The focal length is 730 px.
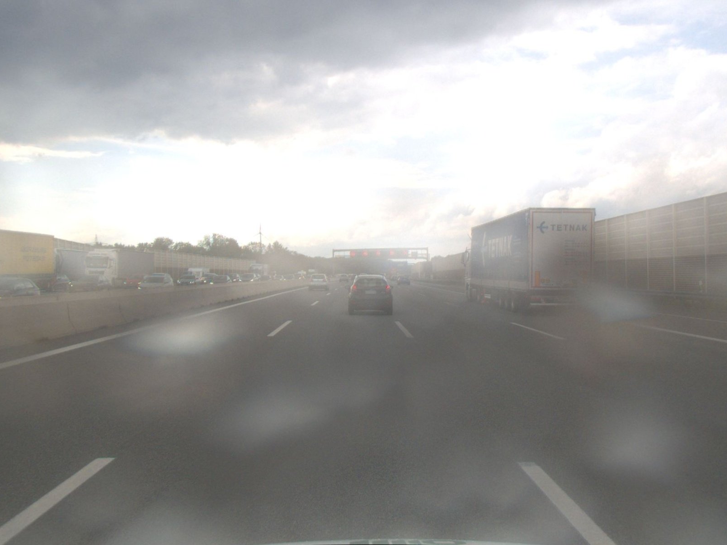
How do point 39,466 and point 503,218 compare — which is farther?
point 503,218

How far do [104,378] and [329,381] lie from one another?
131 inches

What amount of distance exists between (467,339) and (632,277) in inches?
1469

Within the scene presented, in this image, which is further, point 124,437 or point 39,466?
point 124,437

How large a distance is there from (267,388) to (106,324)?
39.3ft

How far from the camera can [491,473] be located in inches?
222

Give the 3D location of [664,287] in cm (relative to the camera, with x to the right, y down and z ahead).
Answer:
(1869, 87, 4545)

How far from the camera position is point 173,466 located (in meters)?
5.98

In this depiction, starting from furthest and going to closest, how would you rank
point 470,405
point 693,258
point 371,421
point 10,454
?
point 693,258 → point 470,405 → point 371,421 → point 10,454

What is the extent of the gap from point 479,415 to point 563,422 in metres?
0.94

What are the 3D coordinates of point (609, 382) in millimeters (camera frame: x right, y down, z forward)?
(3520, 1497, 10468)

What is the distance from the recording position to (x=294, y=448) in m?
6.52

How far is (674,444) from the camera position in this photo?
6693 mm

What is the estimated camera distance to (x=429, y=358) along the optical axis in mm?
13261

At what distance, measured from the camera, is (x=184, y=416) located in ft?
26.0

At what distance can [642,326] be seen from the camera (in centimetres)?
2135

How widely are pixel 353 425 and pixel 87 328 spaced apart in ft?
43.8

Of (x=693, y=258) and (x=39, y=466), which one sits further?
(x=693, y=258)

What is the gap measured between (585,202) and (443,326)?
898 centimetres

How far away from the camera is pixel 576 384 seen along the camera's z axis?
10.2 metres

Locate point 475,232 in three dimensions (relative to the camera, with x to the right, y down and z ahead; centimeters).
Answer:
(614, -210, 4027)

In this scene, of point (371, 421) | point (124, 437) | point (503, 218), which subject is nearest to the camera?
point (124, 437)

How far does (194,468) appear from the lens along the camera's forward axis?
6.00 meters
